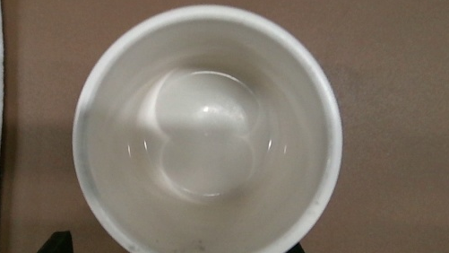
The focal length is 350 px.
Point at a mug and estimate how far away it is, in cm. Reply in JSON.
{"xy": [207, 127], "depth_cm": 20.1}
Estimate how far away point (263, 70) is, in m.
0.163
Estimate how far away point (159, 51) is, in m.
0.157
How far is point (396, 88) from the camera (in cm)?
19.9
